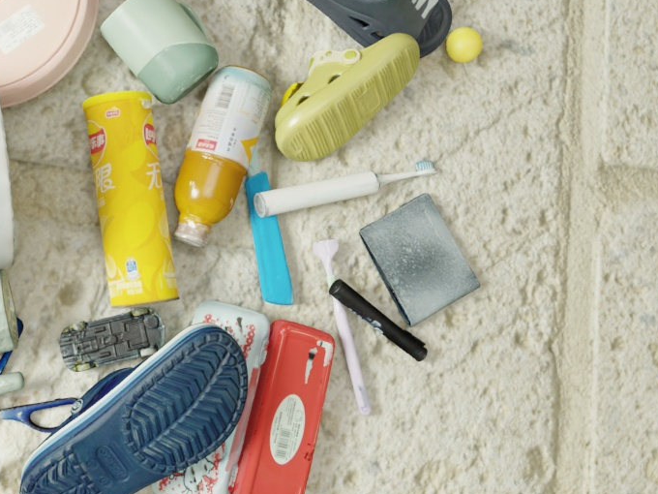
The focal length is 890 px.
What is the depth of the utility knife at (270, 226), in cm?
94.7
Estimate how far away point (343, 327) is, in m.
0.933
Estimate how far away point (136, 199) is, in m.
0.859
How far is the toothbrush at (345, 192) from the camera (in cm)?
96.2
